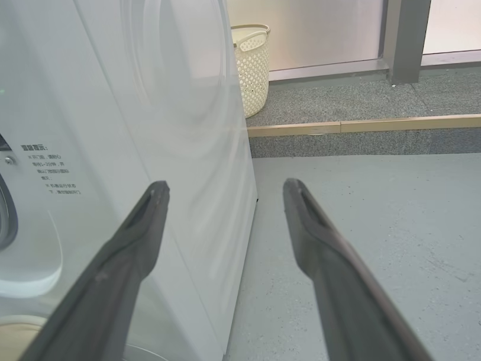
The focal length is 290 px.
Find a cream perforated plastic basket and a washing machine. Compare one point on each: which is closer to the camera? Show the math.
Cream perforated plastic basket: at (249, 34), depth ~ 81.4 cm
Washing machine: at (44, 86), depth ~ 17.3 cm
Comparison: 17.3 < 81.4
Answer: washing machine
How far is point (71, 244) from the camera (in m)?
0.265
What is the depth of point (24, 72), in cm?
16.8
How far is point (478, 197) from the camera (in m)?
0.655
